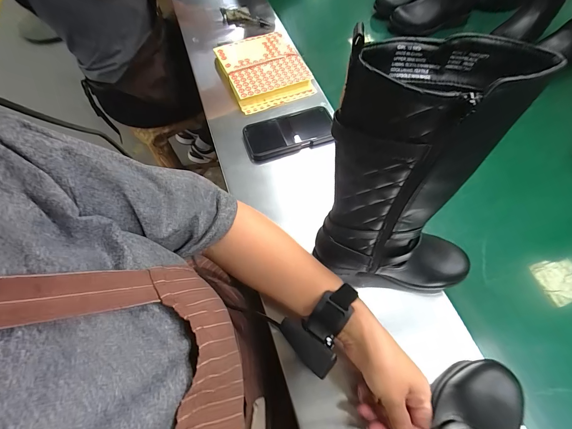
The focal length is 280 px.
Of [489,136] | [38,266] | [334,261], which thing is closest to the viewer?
[38,266]

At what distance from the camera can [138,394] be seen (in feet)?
0.55

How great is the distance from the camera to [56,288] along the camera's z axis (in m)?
0.15

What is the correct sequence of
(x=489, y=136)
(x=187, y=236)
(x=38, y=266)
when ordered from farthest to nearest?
(x=187, y=236), (x=489, y=136), (x=38, y=266)

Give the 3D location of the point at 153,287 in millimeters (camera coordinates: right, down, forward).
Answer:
(-94, 52, 202)

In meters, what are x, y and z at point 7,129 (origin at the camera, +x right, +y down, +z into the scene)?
(-0.160, -0.048, 0.163)

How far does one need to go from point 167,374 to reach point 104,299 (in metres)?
0.06

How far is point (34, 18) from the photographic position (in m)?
1.45

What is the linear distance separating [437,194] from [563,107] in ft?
1.92

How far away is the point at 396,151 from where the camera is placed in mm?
211

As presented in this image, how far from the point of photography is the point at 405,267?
354 millimetres

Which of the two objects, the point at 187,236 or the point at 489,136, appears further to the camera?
the point at 187,236

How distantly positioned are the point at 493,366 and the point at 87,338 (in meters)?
0.39

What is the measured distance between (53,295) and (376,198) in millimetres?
249

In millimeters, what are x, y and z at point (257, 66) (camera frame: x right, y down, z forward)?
(-61, -309, 597)

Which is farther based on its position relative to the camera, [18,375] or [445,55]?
[445,55]

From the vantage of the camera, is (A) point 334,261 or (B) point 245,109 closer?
(A) point 334,261

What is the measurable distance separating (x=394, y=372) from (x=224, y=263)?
0.21m

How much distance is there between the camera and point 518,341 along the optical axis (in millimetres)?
390

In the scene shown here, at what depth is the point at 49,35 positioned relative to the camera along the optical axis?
4.948 ft

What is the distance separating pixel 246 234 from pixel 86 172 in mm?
168

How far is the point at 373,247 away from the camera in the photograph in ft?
1.10

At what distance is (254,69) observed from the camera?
23.32 inches
